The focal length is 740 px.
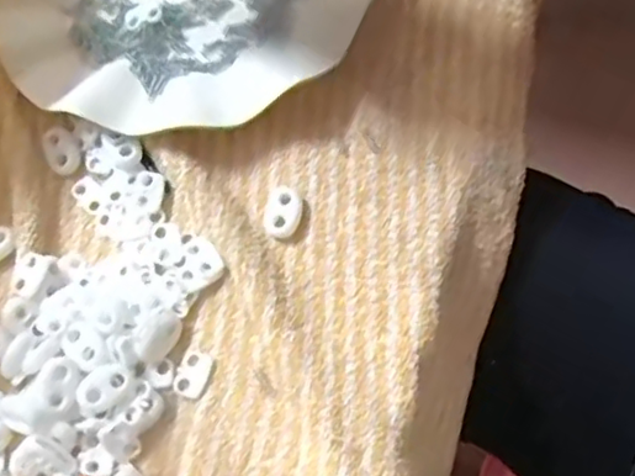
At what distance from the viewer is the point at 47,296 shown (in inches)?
11.96

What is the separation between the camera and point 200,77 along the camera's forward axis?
13.17 inches

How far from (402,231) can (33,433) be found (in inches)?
6.59

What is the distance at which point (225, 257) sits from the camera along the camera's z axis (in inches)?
12.17

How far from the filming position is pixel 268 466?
0.949ft

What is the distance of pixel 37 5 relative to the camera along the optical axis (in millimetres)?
345

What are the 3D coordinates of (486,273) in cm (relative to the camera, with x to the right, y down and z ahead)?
(7.4, 1.5, 32.7)

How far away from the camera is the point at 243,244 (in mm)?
306

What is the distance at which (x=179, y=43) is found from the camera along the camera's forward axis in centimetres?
34.5

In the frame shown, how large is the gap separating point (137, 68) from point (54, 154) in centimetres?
5.5

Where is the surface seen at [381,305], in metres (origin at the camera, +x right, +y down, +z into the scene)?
(0.026, 0.028, 0.305)

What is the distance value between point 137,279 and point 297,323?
0.070 m

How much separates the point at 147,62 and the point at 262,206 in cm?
8.9

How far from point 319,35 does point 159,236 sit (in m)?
0.114

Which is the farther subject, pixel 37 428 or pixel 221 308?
pixel 221 308

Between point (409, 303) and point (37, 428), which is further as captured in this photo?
point (409, 303)

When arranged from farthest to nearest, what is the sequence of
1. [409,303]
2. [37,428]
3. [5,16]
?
[5,16] > [409,303] > [37,428]

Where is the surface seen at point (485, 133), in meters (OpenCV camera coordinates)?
(0.075, -0.046, 0.330)

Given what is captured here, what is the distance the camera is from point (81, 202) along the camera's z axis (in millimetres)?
326

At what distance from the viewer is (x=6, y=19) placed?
1.105 ft

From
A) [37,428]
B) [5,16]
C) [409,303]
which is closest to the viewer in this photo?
[37,428]

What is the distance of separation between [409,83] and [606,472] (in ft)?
0.767

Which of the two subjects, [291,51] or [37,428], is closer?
[37,428]
